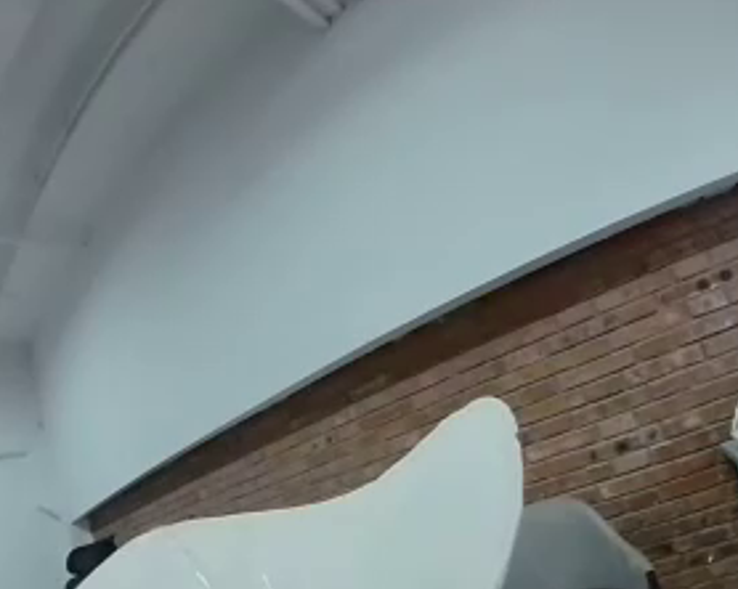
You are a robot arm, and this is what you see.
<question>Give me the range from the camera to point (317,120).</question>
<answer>61.6 in.</answer>
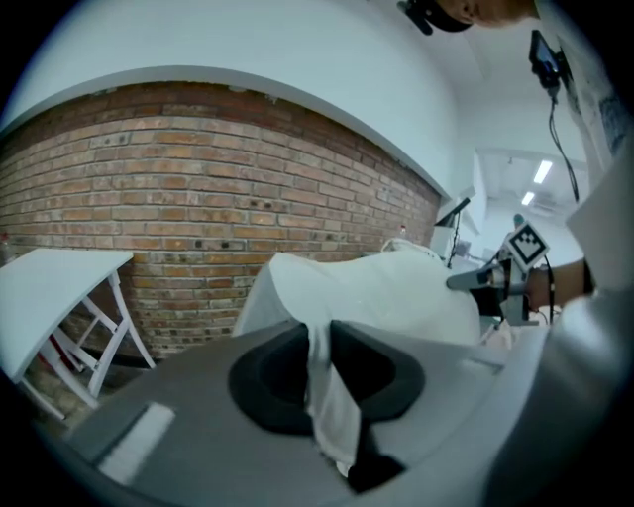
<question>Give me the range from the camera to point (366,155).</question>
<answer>30.0 in.</answer>
